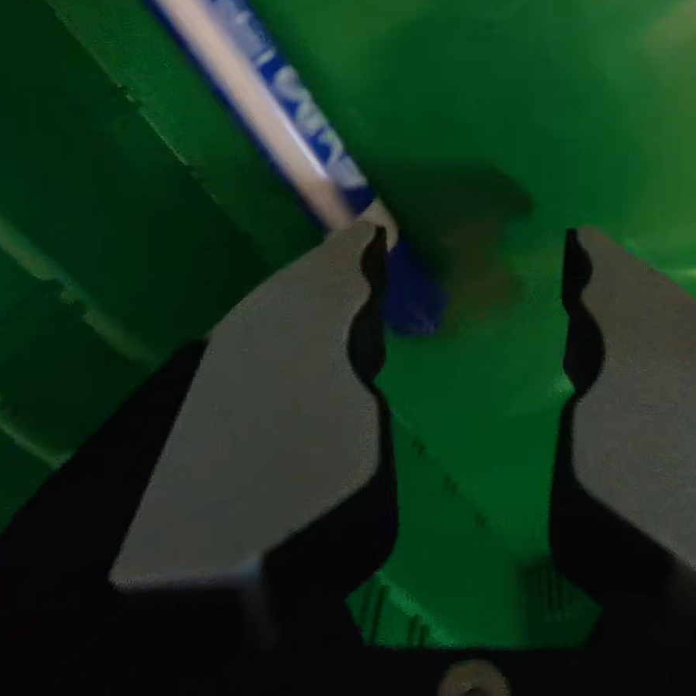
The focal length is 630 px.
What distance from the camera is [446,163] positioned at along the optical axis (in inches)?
5.99

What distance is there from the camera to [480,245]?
0.545ft

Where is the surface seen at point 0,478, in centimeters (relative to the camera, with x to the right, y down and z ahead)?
(-5.6, 2.0, 12.7)

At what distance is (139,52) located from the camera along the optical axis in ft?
0.502

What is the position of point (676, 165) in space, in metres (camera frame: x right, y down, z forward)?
(0.082, -0.045, 0.137)

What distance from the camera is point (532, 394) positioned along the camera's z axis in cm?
19.9

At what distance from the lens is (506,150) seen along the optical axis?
146 millimetres

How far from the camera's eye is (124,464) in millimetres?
84

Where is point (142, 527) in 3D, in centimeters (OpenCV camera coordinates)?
(-2.0, 1.8, 7.7)

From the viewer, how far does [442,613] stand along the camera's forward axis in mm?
211

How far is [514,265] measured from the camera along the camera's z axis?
16.7 cm

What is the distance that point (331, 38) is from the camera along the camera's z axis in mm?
139
